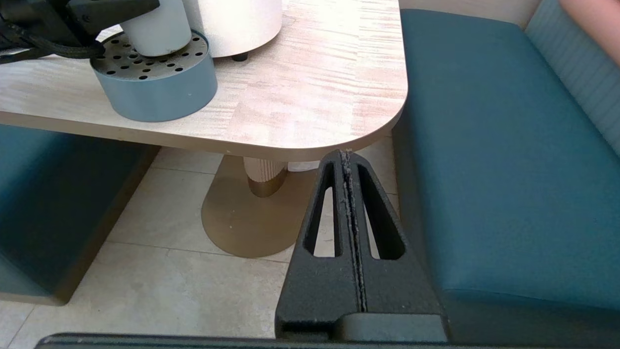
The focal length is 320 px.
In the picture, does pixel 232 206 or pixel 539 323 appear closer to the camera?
pixel 539 323

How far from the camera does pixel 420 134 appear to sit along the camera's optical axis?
81.4cm

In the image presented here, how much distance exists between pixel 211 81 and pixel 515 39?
119.1 centimetres

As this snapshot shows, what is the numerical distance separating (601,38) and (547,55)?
0.24 m

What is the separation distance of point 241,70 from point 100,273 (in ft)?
2.81

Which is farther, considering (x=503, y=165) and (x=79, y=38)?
(x=503, y=165)

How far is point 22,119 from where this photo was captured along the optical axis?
34.3 centimetres

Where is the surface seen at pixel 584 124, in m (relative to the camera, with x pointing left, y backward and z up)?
(-0.726, -0.815, 0.133)

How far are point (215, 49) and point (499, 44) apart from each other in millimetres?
1075

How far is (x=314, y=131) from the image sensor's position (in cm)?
31.9

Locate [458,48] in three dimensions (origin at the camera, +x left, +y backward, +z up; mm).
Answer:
(-502, -1059, 426)

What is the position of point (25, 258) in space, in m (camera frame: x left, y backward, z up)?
(0.627, -0.696, -0.186)

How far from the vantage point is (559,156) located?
74.0cm

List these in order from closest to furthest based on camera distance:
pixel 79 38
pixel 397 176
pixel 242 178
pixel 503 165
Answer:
pixel 79 38, pixel 503 165, pixel 397 176, pixel 242 178

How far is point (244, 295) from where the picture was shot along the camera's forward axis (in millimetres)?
883

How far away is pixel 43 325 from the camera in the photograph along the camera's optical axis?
84.1cm

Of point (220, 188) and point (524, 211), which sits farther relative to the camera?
point (220, 188)

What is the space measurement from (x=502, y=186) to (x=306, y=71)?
532 mm

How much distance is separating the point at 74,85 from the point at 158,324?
701 millimetres

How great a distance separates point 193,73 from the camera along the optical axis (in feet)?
1.06

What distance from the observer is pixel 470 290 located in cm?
54.3

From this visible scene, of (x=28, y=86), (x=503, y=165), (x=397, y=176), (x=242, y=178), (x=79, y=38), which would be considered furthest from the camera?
(x=242, y=178)

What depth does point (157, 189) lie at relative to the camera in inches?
44.25
